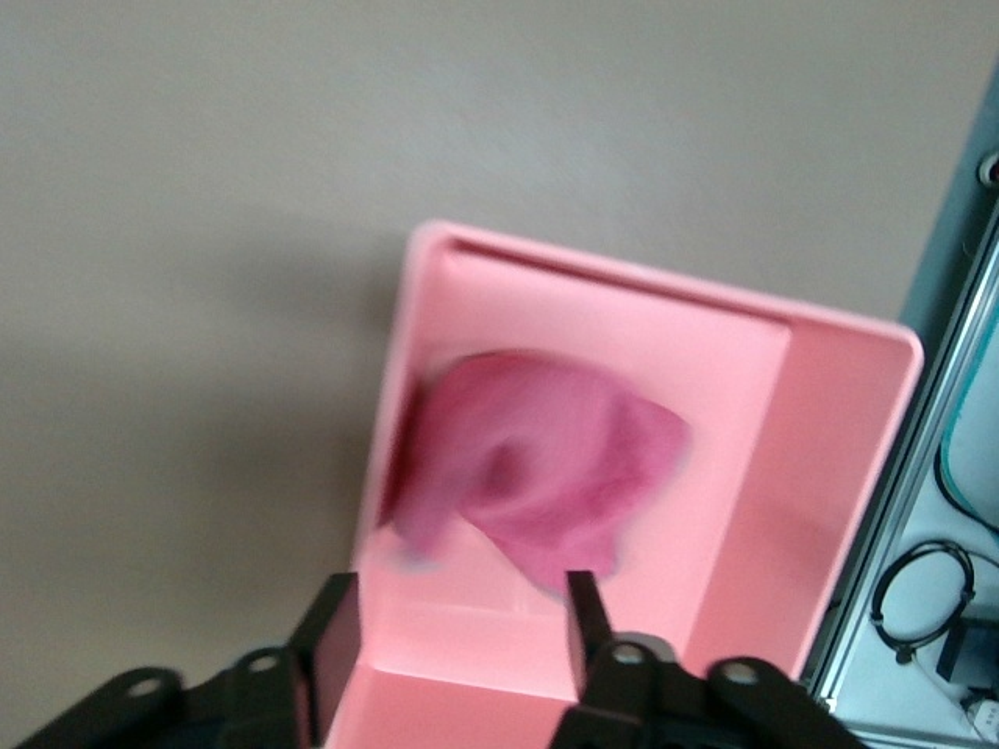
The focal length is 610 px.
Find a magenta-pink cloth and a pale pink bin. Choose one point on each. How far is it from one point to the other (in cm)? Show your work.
Magenta-pink cloth: pixel (531, 468), depth ≈ 36.7 cm
Pale pink bin: pixel (845, 420), depth ≈ 32.8 cm
Offset in the image plane ≈ 17.3 cm
Depth offset = 36.7 - 32.8 = 3.9 cm
Total distance = sqrt(offset in the image plane^2 + depth offset^2) = sqrt(17.3^2 + 3.9^2) = 17.7 cm
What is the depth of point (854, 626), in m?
0.424
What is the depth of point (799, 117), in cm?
35.3
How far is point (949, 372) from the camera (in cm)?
38.4
